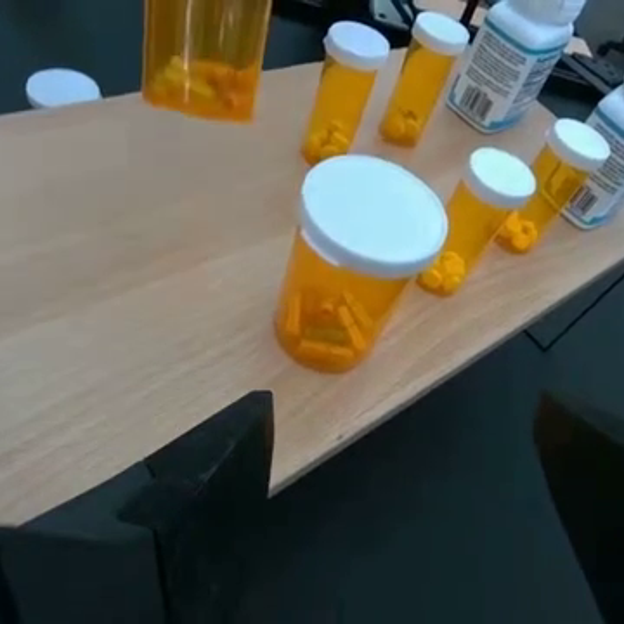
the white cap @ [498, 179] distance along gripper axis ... 10.7 cm
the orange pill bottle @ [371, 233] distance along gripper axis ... 5.9 cm
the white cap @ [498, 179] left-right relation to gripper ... right
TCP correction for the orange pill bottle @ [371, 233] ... left: 0.4 cm / up: 2.2 cm
